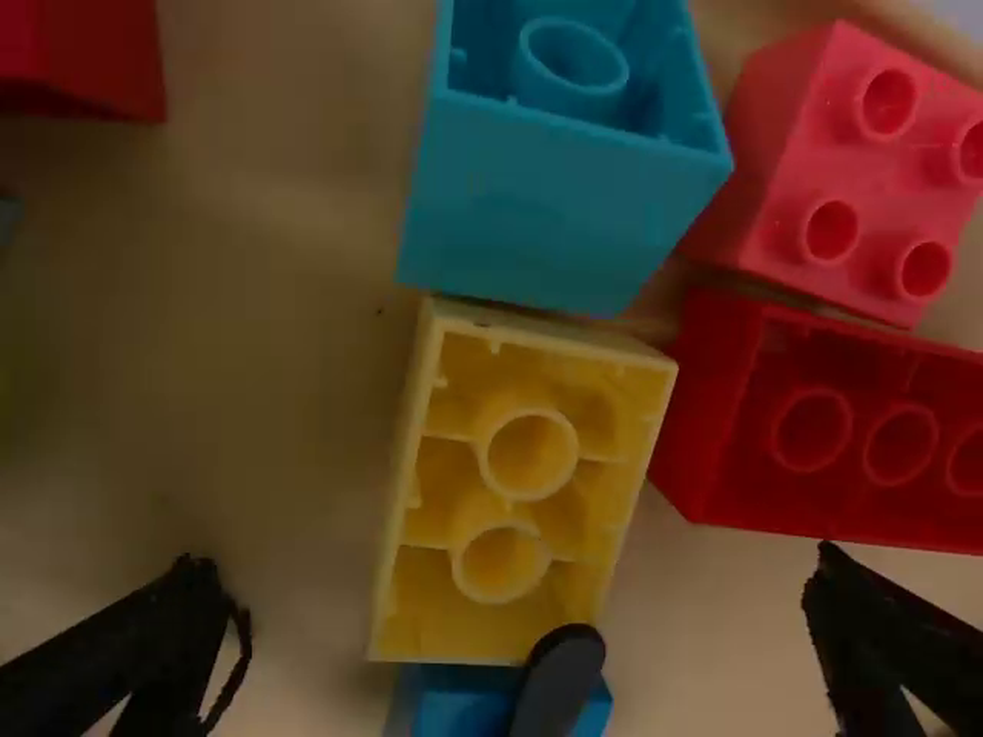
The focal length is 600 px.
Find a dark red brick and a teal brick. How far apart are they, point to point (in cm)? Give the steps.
Dark red brick: at (830, 430), depth ≈ 9.2 cm
Teal brick: at (530, 232), depth ≈ 7.1 cm
Offset in the image plane ≈ 5.4 cm
Depth offset = 9.2 - 7.1 = 2.1 cm
Straight-line distance = sqrt(offset in the image plane^2 + depth offset^2) = sqrt(5.4^2 + 2.1^2) = 5.8 cm
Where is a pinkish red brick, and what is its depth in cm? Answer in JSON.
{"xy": [876, 185], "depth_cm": 8.1}
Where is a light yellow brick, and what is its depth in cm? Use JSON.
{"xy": [516, 478], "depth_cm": 8.3}
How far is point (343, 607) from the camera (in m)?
0.11
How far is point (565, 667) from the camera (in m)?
0.09
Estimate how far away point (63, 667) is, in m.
0.06
